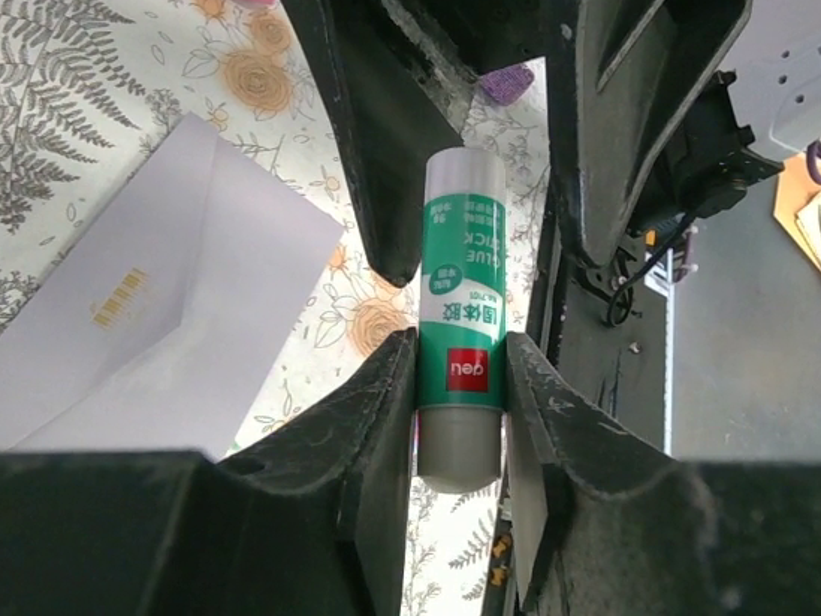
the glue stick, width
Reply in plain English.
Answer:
Close to 0.018 m.
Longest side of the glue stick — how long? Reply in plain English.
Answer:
Best guess, 0.074 m.
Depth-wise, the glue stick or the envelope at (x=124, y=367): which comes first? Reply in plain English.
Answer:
The glue stick is in front.
